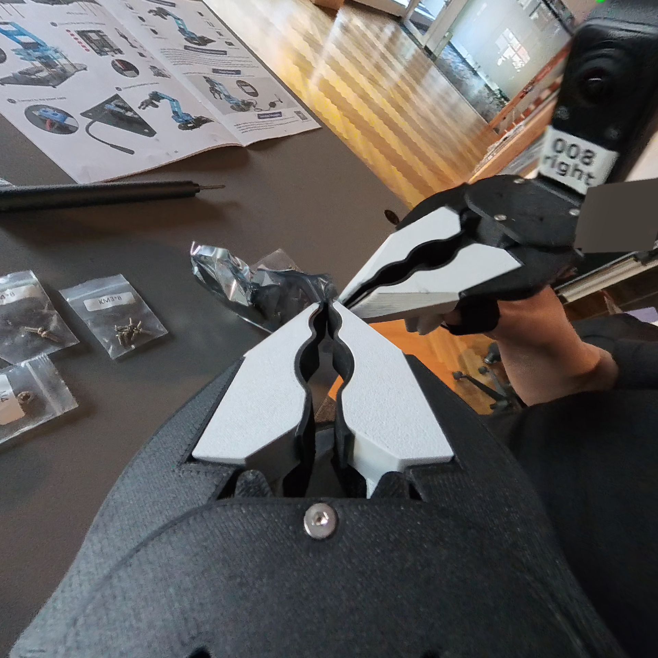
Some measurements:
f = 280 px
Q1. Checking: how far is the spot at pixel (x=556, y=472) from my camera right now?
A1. 18.0 cm

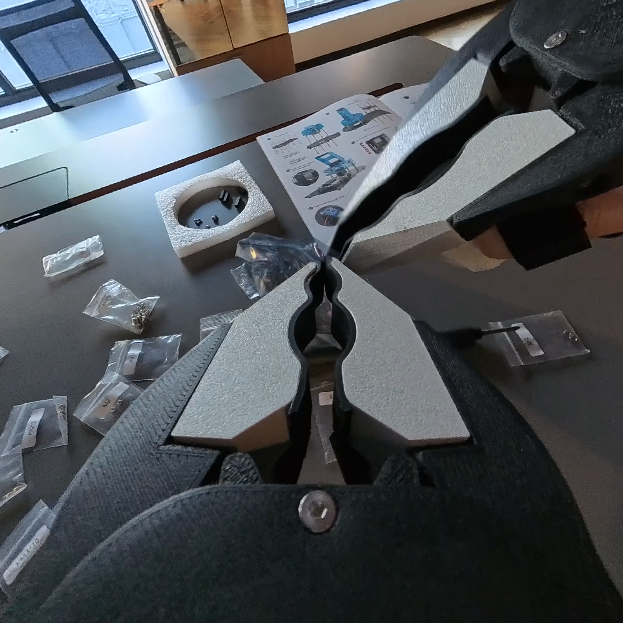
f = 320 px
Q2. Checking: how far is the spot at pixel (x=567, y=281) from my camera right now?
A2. 27.0 cm

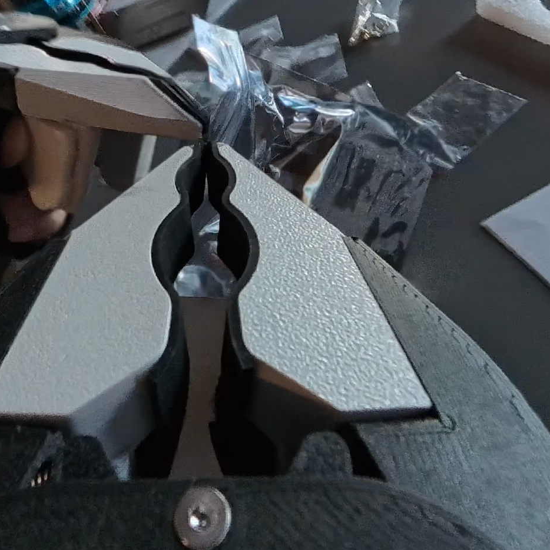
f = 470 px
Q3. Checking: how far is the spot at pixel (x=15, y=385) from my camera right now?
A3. 6.7 cm

